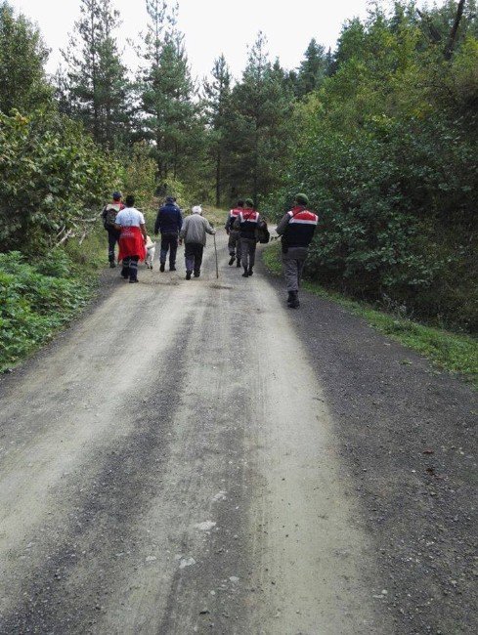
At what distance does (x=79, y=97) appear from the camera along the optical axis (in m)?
35.2

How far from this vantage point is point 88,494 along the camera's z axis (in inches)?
143

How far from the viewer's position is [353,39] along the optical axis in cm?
3350

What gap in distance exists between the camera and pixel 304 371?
20.8 feet

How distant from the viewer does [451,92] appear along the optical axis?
14.1 metres

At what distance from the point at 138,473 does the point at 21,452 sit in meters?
1.17

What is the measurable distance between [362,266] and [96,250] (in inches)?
330

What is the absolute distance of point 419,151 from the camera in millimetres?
12664

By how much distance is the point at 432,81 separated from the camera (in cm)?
1459

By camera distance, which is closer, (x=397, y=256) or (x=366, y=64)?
(x=397, y=256)

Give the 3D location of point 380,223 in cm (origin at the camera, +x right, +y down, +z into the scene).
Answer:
(370, -246, 1226)

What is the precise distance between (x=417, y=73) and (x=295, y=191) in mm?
6143

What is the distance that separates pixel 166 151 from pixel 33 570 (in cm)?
3522

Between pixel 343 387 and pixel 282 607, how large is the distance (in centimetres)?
347

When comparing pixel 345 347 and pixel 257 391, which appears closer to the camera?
pixel 257 391

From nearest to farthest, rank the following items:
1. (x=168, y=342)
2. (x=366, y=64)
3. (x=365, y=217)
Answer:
(x=168, y=342), (x=365, y=217), (x=366, y=64)

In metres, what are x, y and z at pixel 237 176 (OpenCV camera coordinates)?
(-0.17, -12.52, 41.66)

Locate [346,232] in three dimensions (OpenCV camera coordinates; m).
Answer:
(2.81, -2.21, 12.28)

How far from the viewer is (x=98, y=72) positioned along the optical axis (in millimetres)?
34219

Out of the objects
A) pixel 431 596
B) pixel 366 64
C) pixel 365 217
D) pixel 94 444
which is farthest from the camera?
pixel 366 64

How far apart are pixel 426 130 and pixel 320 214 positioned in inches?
146

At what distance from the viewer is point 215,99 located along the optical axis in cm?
4397

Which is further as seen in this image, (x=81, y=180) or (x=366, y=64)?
(x=366, y=64)
